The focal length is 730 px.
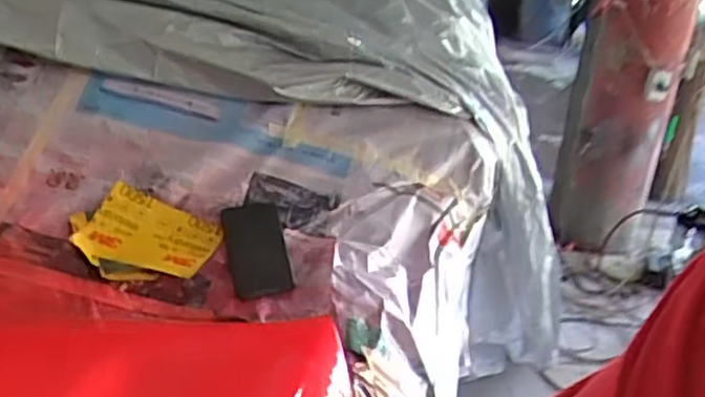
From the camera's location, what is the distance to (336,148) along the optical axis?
97.5 centimetres

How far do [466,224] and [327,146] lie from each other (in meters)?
0.24

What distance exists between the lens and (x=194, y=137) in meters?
0.93

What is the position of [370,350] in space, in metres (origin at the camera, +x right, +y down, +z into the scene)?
(0.020, 0.163, 0.783)

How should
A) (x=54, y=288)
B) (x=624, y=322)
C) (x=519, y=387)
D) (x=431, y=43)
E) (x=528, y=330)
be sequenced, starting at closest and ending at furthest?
1. (x=54, y=288)
2. (x=431, y=43)
3. (x=528, y=330)
4. (x=519, y=387)
5. (x=624, y=322)

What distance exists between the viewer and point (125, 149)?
0.90m

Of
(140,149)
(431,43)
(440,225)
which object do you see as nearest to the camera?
(140,149)

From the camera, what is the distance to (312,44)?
1.02 m

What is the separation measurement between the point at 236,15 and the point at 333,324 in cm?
47.2

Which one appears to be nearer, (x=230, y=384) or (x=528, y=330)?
(x=230, y=384)

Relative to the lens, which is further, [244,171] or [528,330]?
[528,330]

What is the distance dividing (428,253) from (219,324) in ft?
1.08

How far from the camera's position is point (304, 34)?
3.404 ft

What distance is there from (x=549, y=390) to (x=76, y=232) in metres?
1.92

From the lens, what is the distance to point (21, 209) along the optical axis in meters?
0.82

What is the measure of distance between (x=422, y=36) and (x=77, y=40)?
51.1 cm

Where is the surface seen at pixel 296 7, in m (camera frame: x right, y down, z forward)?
(-0.083, -0.281, 1.078)

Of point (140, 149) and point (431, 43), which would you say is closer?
point (140, 149)

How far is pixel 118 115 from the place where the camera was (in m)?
0.93

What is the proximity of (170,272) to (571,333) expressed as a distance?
213.2 centimetres

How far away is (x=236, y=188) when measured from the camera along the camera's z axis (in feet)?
2.96

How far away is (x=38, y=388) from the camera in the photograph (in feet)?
1.98

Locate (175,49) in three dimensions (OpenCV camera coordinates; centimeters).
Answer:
(-23.1, -19.4, 95.3)
